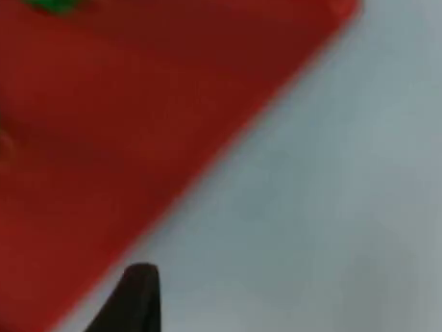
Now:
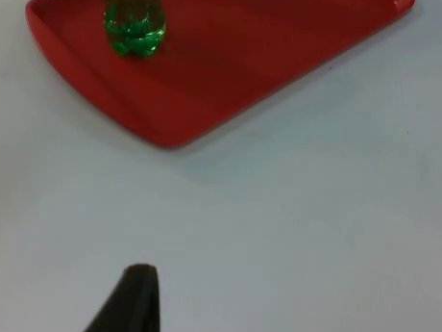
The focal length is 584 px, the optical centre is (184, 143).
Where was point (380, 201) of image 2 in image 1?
out of view
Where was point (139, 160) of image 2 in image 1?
out of view
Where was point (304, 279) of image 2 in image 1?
out of view
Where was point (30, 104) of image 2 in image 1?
out of view
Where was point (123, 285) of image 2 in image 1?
on the gripper
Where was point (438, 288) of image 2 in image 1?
out of view
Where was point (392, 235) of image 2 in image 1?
out of view
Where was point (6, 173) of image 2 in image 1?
out of view
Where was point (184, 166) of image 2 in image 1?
out of view
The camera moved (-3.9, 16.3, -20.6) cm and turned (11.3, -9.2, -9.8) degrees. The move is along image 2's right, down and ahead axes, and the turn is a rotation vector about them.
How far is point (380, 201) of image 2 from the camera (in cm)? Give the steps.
In image 1: out of view, so can't triangulate
Estimated depth ≈ 47.2 cm
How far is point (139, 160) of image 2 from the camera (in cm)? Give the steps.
In image 1: out of view, so can't triangulate
Estimated depth ≈ 50.2 cm
